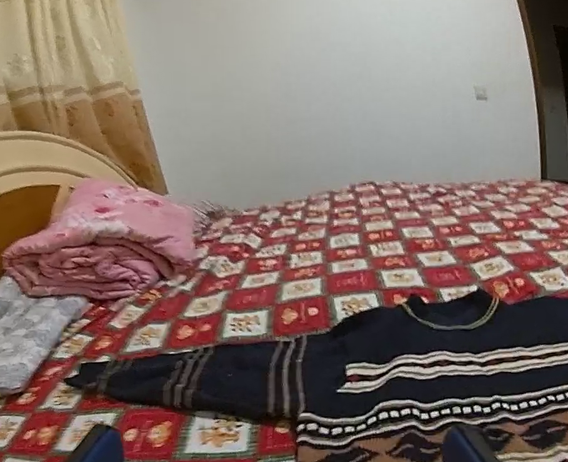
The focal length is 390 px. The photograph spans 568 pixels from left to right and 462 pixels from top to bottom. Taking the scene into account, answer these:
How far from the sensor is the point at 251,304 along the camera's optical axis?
0.705m

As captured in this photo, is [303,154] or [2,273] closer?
[2,273]

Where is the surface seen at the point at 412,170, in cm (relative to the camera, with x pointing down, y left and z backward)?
(-40.2, -79.2, -229.9)

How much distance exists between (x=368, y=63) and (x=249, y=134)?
2.782 ft

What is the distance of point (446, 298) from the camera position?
2.023 ft

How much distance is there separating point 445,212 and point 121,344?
97.4 centimetres

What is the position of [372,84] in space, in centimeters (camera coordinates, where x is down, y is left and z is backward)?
(-91.5, -52.3, -217.7)

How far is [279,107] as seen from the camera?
2.193 m

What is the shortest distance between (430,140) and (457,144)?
0.193 meters

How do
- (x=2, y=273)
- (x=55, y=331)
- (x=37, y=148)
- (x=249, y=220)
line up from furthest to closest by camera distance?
(x=249, y=220) → (x=37, y=148) → (x=2, y=273) → (x=55, y=331)

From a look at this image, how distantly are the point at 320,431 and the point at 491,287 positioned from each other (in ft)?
1.464

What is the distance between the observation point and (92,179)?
1255mm

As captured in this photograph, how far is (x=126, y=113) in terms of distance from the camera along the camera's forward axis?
1.664 metres

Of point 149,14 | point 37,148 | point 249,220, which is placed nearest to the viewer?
point 37,148

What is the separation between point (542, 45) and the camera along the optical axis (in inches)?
127.71

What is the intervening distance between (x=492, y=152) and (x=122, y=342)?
2.446 m

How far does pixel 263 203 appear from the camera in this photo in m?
2.301

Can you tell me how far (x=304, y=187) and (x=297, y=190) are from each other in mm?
47

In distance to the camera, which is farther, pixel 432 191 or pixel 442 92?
pixel 442 92

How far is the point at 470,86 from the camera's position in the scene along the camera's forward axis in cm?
216.1

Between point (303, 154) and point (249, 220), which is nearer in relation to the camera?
point (249, 220)

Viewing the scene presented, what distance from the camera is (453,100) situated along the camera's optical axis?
7.184ft

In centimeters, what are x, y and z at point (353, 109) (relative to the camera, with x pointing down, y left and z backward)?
(-75.0, -40.9, -221.4)
